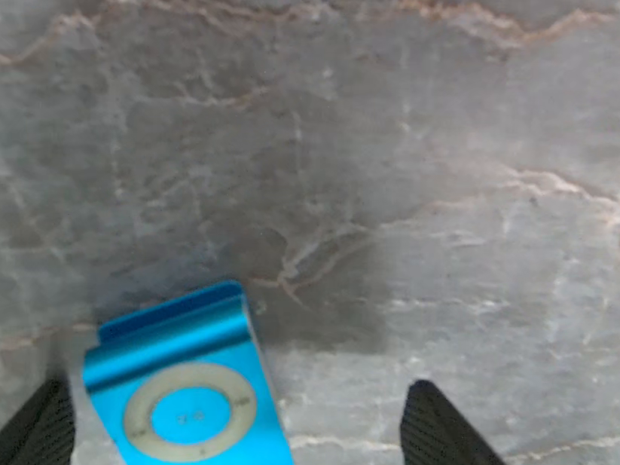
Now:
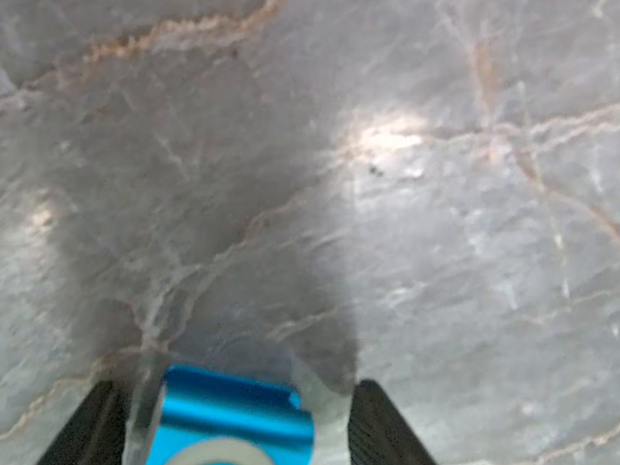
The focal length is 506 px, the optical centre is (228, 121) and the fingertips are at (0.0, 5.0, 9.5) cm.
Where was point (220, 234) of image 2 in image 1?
[397, 206]
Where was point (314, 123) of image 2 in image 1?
[520, 144]
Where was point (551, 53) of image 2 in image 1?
out of view
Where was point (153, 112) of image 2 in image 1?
[415, 78]
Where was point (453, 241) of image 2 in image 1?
[545, 277]
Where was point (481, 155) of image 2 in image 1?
[604, 218]
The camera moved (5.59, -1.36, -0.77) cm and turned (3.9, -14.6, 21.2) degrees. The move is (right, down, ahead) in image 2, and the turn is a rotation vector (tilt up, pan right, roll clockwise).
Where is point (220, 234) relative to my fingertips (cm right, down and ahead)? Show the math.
Match in image 1: (397, 206)
Lens distortion: small
Corrected for the turn = (397, 206) rotated by (-3.9, 14.6, -21.2) degrees = (588, 152)
Parallax in x = 588 - 220 = 368 px
Pixels from centre = 588 - 228 = 360 px
Depth = (focal length * move right - pixels from centre * move ahead) / parallax = (506 * 5.59 - 360 * (-0.77)) / 368 = (2828.54 - (-277.2)) / 368 = 3105.74 / 368 = 8.4 cm
Right of the camera = (x - centre x) * depth / focal length = (220 - 228) * 8.4 / 506 = -0.1 cm
Down from the camera = (y - centre y) * depth / focal length = (234 - 121) * 8.4 / 506 = 1.9 cm
From the fingertips = (right, down, depth) - fingertips = (-0.1, 1.9, 8.4) - (0.0, 5.0, 9.5) = (-0.1, -3.1, -1.1) cm
Is that point where the fingertips would close? no
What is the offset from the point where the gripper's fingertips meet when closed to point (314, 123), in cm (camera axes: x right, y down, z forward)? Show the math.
Match in image 1: (520, 144)
Lens distortion: small
Corrected for the turn = (520, 144) rotated by (-3.9, 14.6, -21.2) degrees = (715, 29)
Parallax in x = 715 - 314 = 401 px
Pixels from centre = 715 - 228 = 487 px
Depth = (focal length * move right - pixels from centre * move ahead) / parallax = (506 * 5.59 - 487 * (-0.77)) / 401 = (2828.54 - (-374.99)) / 401 = 3203.53 / 401 = 8.0 cm
Right of the camera = (x - centre x) * depth / focal length = (314 - 228) * 8.0 / 506 = 1.4 cm
Down from the camera = (y - centre y) * depth / focal length = (123 - 121) * 8.0 / 506 = 0.0 cm
From the fingertips = (right, down, depth) - fingertips = (1.4, 0.0, 8.0) - (0.0, 5.0, 9.5) = (1.4, -5.0, -1.5) cm
Is that point where the fingertips would close? no
